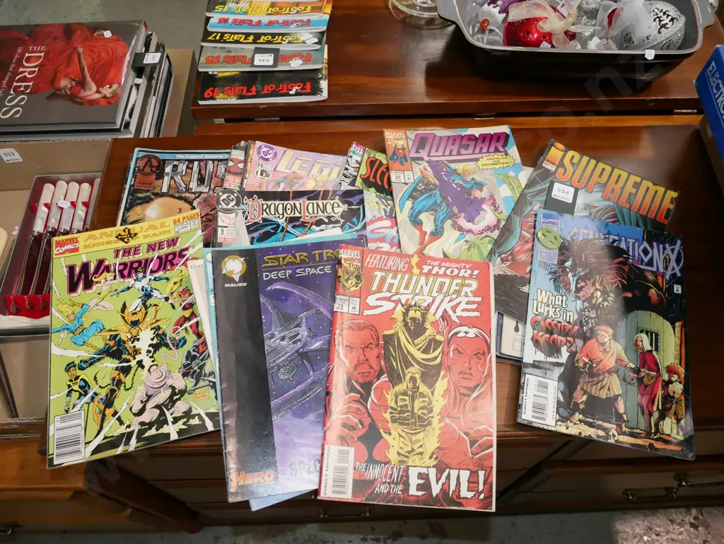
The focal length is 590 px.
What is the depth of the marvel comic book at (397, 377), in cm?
59.9
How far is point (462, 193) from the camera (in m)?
0.705
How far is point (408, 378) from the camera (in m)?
0.597
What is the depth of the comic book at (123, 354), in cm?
62.0
